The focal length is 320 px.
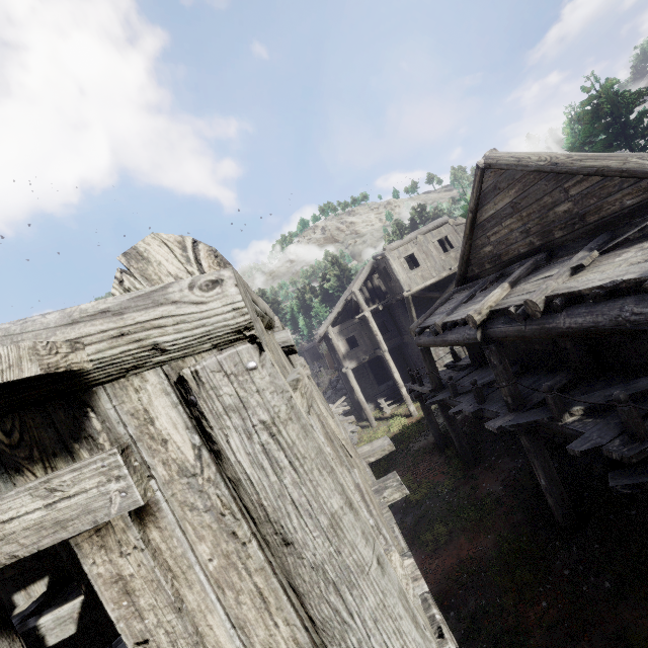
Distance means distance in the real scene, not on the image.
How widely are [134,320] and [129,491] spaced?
634 millimetres

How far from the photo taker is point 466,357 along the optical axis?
1512cm

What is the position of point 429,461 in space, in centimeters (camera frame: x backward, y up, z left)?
(-1491, -631, -487)

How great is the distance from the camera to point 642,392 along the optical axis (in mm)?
6137

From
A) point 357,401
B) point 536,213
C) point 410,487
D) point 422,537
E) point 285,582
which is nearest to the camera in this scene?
point 285,582

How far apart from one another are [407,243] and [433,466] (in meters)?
12.4

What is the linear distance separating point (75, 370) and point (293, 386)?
1.02 meters

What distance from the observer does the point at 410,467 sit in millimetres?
15570

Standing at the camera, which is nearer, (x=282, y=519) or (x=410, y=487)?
(x=282, y=519)

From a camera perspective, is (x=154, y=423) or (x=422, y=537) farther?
(x=422, y=537)

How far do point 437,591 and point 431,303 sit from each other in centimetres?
1582

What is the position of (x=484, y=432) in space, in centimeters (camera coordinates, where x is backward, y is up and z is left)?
(-1388, -466, -688)

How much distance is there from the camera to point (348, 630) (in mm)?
1223

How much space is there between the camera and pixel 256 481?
4.04ft

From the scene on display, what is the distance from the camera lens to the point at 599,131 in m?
25.8

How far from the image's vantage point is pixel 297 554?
1229 mm

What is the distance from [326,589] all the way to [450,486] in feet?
42.5

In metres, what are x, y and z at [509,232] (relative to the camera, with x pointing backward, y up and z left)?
(-9.21, 2.60, -5.28)

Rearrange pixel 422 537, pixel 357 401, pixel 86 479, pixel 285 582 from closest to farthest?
1. pixel 86 479
2. pixel 285 582
3. pixel 422 537
4. pixel 357 401

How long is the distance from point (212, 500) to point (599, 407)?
8003 millimetres

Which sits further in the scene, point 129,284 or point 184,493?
point 129,284

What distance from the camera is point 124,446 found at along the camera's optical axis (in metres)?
1.25

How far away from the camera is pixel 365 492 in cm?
266
